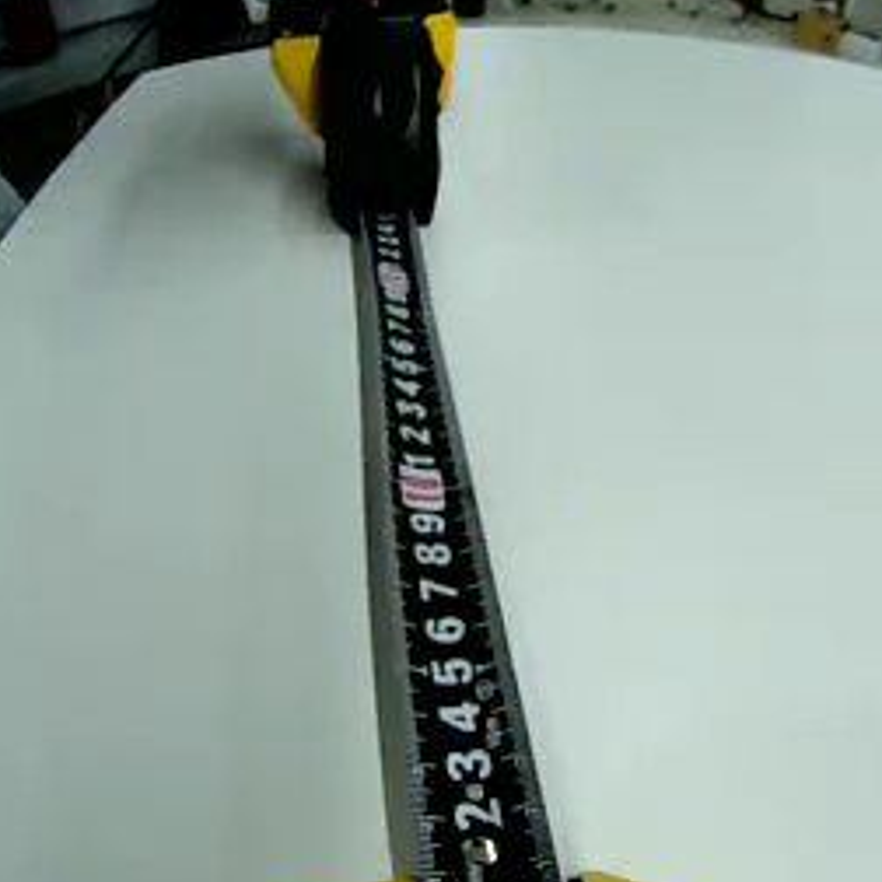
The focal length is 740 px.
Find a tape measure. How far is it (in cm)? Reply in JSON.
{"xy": [456, 733], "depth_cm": 13.3}
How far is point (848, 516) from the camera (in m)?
0.190
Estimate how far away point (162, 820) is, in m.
0.130
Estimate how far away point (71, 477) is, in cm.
18.5
